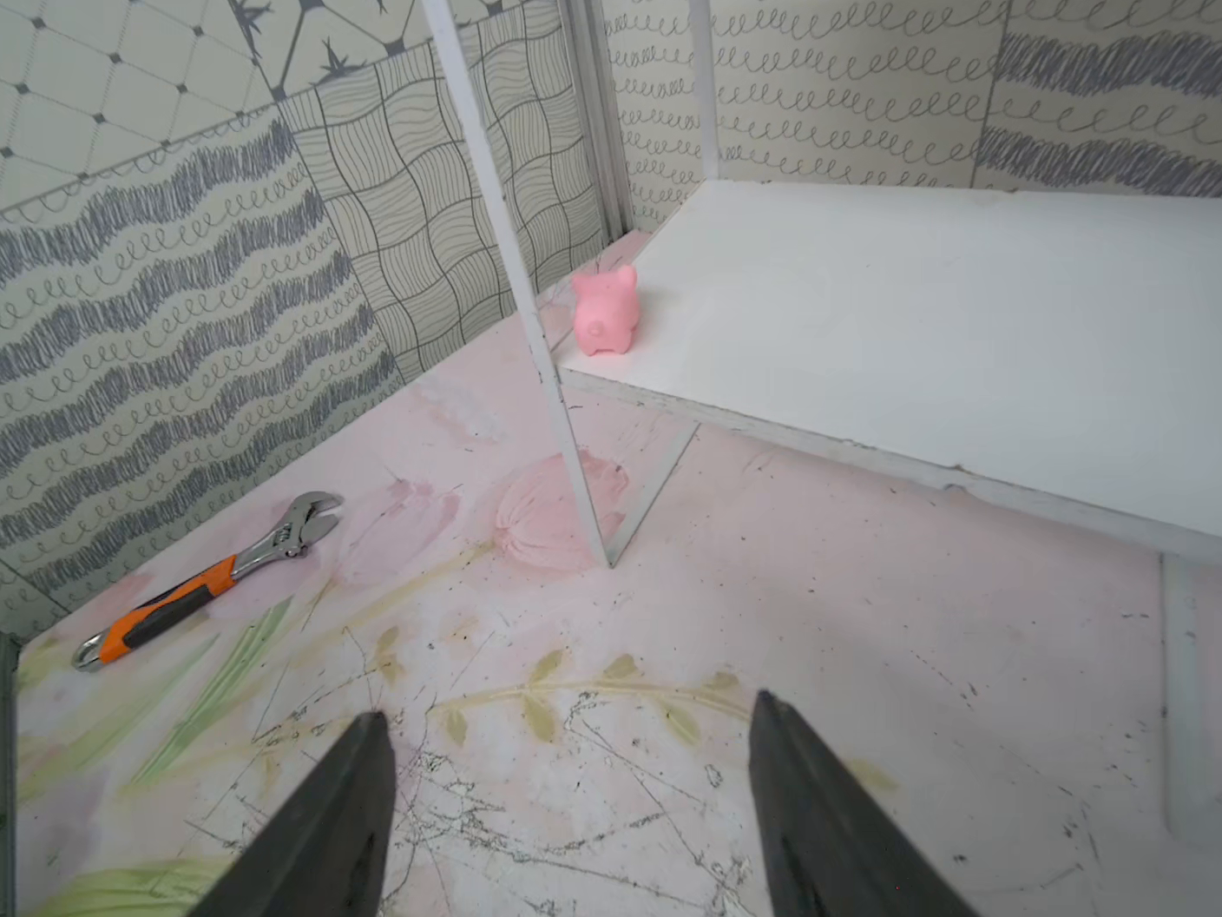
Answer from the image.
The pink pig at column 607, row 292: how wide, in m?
0.030 m

